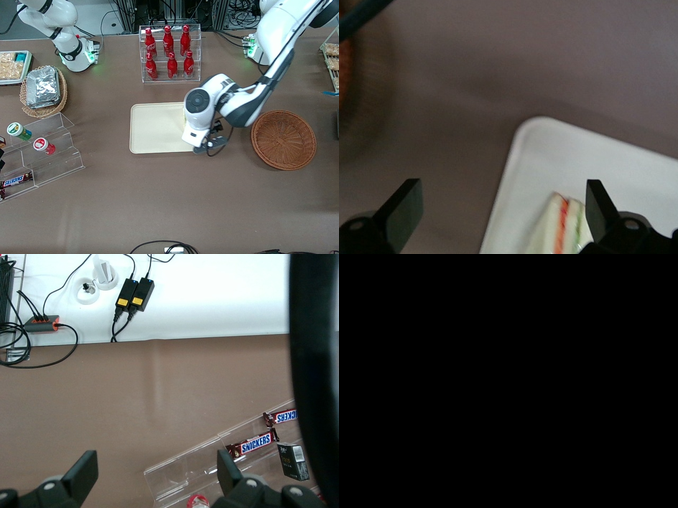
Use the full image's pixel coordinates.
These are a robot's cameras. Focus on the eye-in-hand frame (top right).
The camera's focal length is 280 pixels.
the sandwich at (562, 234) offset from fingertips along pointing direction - 5.3 in
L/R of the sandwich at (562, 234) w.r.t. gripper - right
